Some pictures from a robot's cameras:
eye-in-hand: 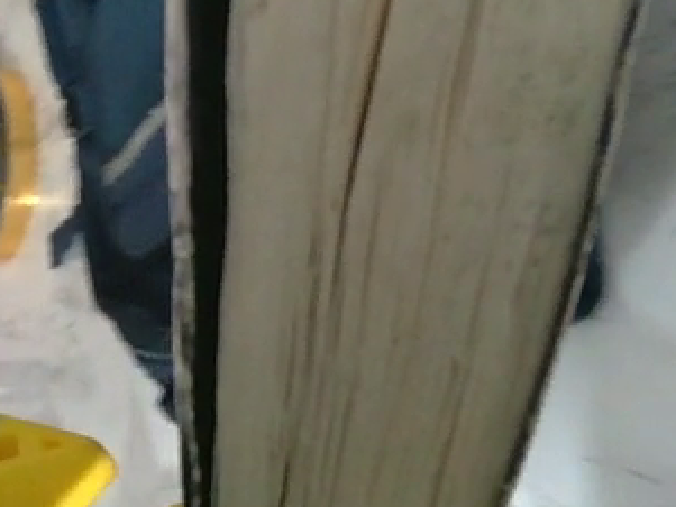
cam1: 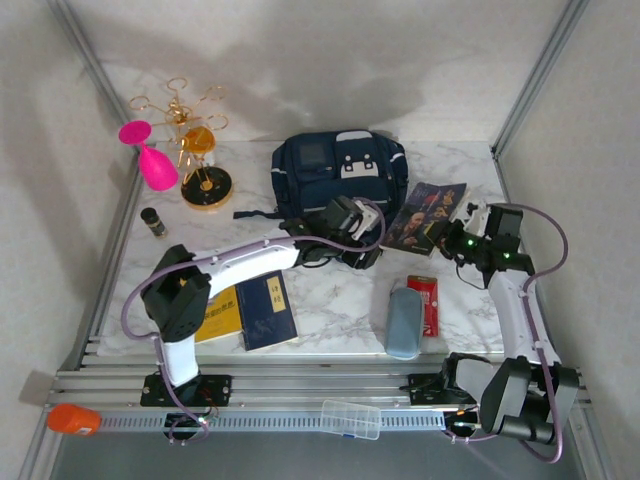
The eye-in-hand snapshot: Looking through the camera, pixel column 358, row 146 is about 5 centimetres away.
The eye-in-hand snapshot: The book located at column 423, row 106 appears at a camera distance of 5 centimetres.
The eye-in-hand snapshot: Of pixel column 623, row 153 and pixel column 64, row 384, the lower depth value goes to pixel column 623, row 153.
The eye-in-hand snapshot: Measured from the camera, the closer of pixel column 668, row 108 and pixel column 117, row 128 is pixel column 668, row 108.
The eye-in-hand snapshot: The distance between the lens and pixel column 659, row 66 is 26 centimetres.
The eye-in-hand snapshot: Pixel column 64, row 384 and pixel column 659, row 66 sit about 46 centimetres from each other.
